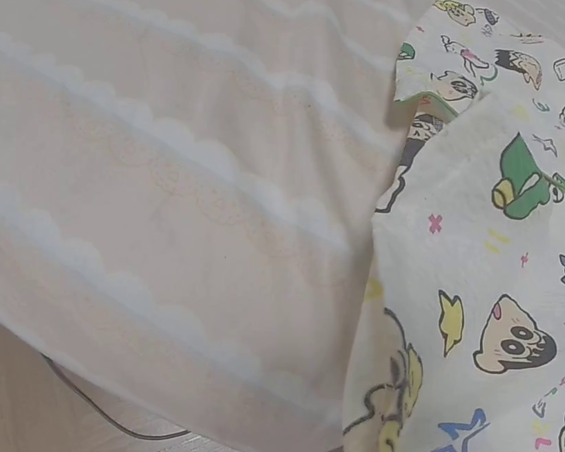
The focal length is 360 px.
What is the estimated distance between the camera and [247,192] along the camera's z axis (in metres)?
0.181

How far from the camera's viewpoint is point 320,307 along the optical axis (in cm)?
16.2

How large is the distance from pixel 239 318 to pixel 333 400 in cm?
5.7

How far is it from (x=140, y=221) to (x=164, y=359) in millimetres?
66

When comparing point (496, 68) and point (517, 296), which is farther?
point (496, 68)

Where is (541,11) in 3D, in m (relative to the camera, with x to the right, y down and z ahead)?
(0.354, -0.327, 0.396)

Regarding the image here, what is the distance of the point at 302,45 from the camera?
23.9cm

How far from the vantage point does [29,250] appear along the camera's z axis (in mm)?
172

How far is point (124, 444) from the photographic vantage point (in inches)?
18.65

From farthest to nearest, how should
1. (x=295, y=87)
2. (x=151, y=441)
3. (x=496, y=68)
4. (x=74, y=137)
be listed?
(x=151, y=441), (x=496, y=68), (x=295, y=87), (x=74, y=137)

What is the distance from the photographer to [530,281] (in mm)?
154

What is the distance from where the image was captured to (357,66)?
9.44 inches

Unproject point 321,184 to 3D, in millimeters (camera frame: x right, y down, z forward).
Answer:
(20, -22, 188)

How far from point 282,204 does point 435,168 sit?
78 mm

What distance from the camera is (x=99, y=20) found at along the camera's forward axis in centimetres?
23.4

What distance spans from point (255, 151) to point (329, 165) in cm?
4.0

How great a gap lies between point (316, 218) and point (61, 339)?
156mm

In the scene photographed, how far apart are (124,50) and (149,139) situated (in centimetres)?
8.1

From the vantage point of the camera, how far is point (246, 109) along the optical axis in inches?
8.08

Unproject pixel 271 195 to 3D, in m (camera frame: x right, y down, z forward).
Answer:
(-0.006, -0.015, 0.182)

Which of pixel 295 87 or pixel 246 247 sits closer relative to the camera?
pixel 246 247

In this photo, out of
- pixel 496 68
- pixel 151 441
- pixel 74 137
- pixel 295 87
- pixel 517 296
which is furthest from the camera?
pixel 151 441
